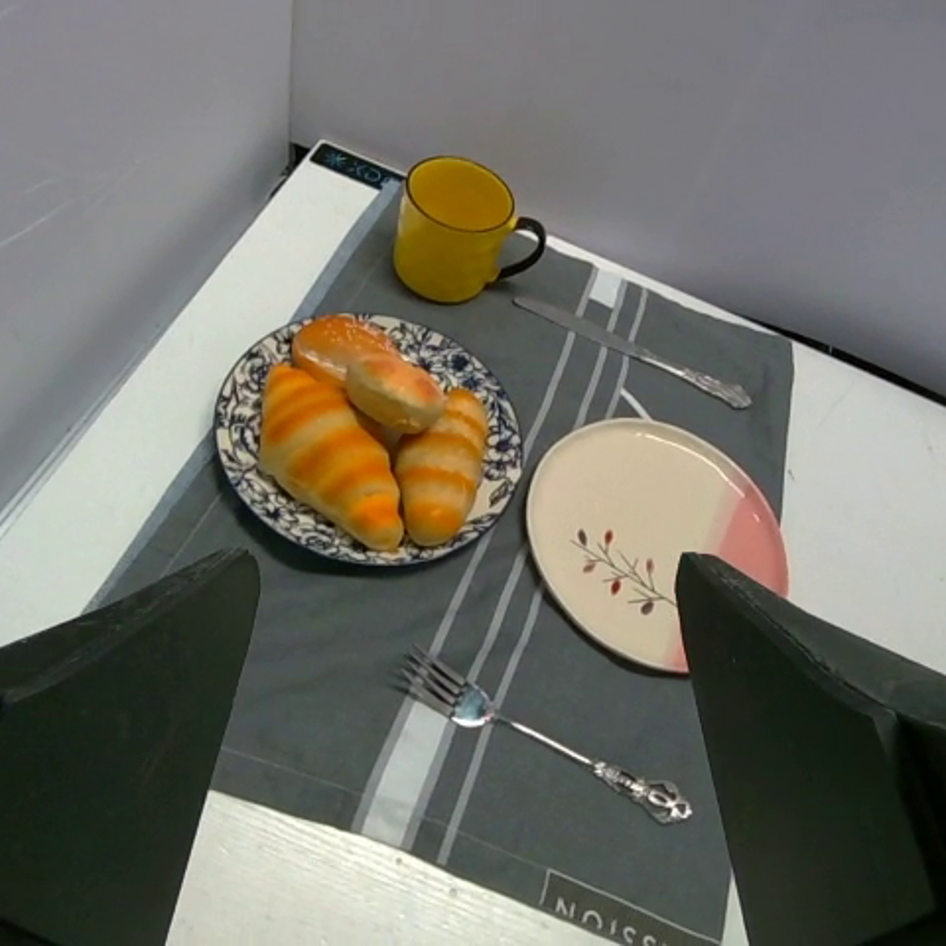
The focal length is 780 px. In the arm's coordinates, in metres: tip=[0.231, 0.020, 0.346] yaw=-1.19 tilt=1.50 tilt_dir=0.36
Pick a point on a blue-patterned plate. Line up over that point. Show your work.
Blue-patterned plate: pixel (247, 475)
Going straight down, the gripper lands at: (302, 852)
Gap right in the image ≈ -0.068 m
Gap up in the image ≈ 0.218 m
Image right, in the arm's axes = (cos(yaw), sin(yaw)) = (cos(-1.19), sin(-1.19)) = (0.372, -0.928)
Image up, in the arm's axes = (-sin(yaw), cos(yaw)) = (0.928, 0.372)
Move = gap right × image right + gap up × image up = -0.068 × (0.372, -0.928) + 0.218 × (0.928, 0.372) = (0.177, 0.144) m
Goal = tip + move = (0.231, 0.020) + (0.177, 0.144) = (0.408, 0.164) m
Distance to move = √(0.177² + 0.144²) = 0.228 m
Already lined up (within 0.02 m)? 0.228 ≥ 0.02, so no
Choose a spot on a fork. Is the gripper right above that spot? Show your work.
Fork: pixel (535, 734)
Going straight down, the gripper lands at: (302, 852)
Gap right in the image ≈ 0.131 m
Gap up in the image ≈ 0.072 m
Image right, in the arm's axes = (cos(yaw), sin(yaw)) = (cos(-1.19), sin(-1.19)) = (0.372, -0.928)
Image up, in the arm's axes = (-sin(yaw), cos(yaw)) = (0.928, 0.372)
Move = gap right × image right + gap up × image up = 0.131 × (0.372, -0.928) + 0.072 × (0.928, 0.372) = (0.116, -0.095) m
Goal = tip + move = (0.231, 0.020) + (0.116, -0.095) = (0.347, -0.075) m
Distance to move = √(0.116² + (-0.095)²) = 0.150 m
Lined up (within 0.02 m)? 0.150 ≥ 0.02, so no
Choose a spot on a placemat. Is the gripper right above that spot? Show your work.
Placemat: pixel (330, 649)
Going straight down, the gripper lands at: (302, 852)
Gap right in the image ≈ 0.001 m
Gap up in the image ≈ 0.113 m
Image right, in the arm's axes = (cos(yaw), sin(yaw)) = (cos(-1.19), sin(-1.19)) = (0.372, -0.928)
Image up, in the arm's axes = (-sin(yaw), cos(yaw)) = (0.928, 0.372)
Move = gap right × image right + gap up × image up = 0.001 × (0.372, -0.928) + 0.113 × (0.928, 0.372) = (0.105, 0.041) m
Goal = tip + move = (0.231, 0.020) + (0.105, 0.041) = (0.336, 0.061) m
Distance to move = √(0.105² + 0.041²) = 0.113 m
Lined up (within 0.02 m)? 0.113 ≥ 0.02, so no
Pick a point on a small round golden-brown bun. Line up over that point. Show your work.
Small round golden-brown bun: pixel (393, 387)
Going straight down, the gripper lands at: (302, 852)
Gap right in the image ≈ 0.013 m
Gap up in the image ≈ 0.255 m
Image right, in the arm's axes = (cos(yaw), sin(yaw)) = (cos(-1.19), sin(-1.19)) = (0.372, -0.928)
Image up, in the arm's axes = (-sin(yaw), cos(yaw)) = (0.928, 0.372)
Move = gap right × image right + gap up × image up = 0.013 × (0.372, -0.928) + 0.255 × (0.928, 0.372) = (0.241, 0.083) m
Goal = tip + move = (0.231, 0.020) + (0.241, 0.083) = (0.472, 0.103) m
Distance to move = √(0.241² + 0.083²) = 0.255 m
Already lined up (within 0.02 m)? 0.255 ≥ 0.02, so no
